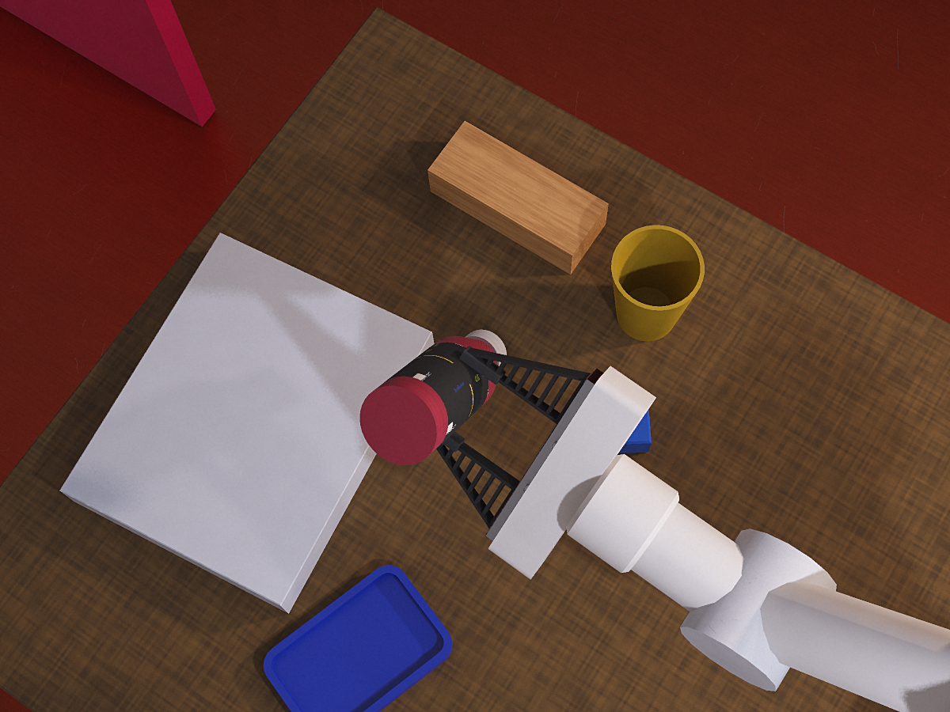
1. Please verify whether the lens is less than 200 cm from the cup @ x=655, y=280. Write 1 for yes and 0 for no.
1
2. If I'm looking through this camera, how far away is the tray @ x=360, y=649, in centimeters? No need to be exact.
94 cm
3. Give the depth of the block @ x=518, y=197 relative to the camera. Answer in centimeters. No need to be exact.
102 cm
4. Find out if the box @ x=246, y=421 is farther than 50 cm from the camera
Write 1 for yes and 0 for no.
1
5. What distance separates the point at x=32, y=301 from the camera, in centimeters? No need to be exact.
197 cm
